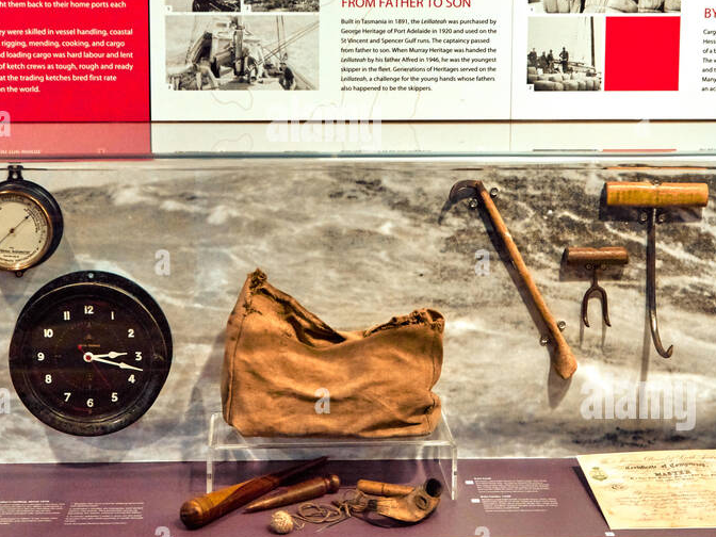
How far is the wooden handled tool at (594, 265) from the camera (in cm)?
229.1
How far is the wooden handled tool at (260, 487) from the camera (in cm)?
216.8
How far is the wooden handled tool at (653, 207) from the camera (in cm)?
221.1
